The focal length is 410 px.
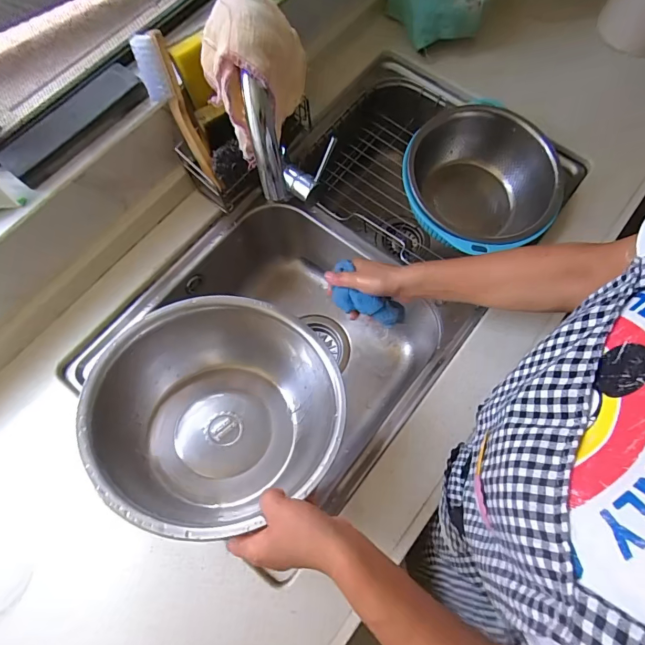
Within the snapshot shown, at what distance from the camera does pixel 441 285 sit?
0.502 m

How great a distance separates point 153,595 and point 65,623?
0.345ft

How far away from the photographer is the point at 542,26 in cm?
72.0

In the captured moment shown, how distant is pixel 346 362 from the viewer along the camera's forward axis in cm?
78.8

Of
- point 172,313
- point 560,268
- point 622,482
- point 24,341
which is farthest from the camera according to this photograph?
point 24,341

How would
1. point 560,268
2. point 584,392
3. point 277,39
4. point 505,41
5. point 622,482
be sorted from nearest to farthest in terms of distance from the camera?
point 622,482 → point 584,392 → point 277,39 → point 560,268 → point 505,41

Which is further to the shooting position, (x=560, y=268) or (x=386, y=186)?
(x=386, y=186)

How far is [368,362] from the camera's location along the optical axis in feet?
2.546

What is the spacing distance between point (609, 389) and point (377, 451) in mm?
356

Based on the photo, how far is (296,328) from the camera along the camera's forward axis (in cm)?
52.5

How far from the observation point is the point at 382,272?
0.531 meters

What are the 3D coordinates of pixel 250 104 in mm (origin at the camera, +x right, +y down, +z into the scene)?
(-60, -188, 358)

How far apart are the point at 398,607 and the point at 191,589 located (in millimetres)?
296

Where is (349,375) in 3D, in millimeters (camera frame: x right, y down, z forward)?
(55, 100, 775)

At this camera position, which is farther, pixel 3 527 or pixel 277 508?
pixel 3 527

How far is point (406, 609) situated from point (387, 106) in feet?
2.602

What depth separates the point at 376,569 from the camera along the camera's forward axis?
1.128 ft

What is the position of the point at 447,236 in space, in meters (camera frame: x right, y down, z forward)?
(0.187, -0.127, 0.591)

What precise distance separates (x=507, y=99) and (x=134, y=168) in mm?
714

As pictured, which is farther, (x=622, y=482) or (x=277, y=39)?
(x=277, y=39)

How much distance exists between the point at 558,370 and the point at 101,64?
62.1 centimetres

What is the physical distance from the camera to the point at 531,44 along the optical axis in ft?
2.424

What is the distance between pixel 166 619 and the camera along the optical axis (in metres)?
0.497
